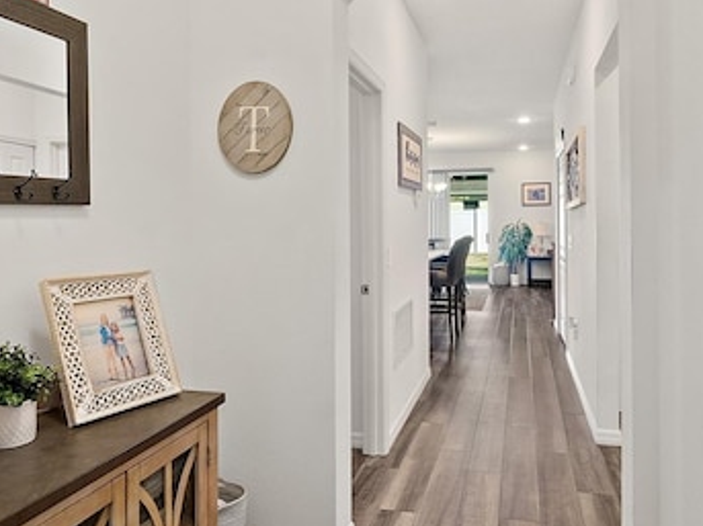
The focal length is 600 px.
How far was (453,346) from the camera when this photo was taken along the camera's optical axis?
638cm

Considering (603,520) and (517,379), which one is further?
(517,379)

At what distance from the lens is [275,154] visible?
2261 millimetres

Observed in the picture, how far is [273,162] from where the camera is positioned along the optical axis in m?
2.27

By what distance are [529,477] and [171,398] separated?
6.73ft

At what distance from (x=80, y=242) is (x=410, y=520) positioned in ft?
5.93

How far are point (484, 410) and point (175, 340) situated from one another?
2.61 m

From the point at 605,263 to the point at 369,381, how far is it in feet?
5.24

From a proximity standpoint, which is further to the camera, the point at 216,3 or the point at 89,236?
the point at 216,3

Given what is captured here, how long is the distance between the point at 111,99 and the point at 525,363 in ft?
15.0

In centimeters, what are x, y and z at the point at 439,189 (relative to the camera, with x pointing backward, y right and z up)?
(-1261, 191, 158)

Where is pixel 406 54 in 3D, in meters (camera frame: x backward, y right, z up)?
(-4.26, 0.41, 1.51)

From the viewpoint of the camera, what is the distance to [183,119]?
2362 mm

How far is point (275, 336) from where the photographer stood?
91.1 inches

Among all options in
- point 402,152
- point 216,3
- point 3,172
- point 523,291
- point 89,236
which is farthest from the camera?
point 523,291

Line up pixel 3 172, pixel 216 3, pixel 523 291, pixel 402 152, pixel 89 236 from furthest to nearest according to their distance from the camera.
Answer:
pixel 523 291 → pixel 402 152 → pixel 216 3 → pixel 89 236 → pixel 3 172

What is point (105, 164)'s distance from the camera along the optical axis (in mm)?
1974

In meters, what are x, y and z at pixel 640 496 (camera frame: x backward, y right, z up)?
(-1.95, 0.97, -0.78)

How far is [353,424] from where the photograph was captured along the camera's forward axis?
141 inches

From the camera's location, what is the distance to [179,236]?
2.33m

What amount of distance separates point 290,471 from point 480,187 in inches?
437

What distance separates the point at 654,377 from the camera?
75.5 inches

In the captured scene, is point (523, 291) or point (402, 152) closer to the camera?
point (402, 152)
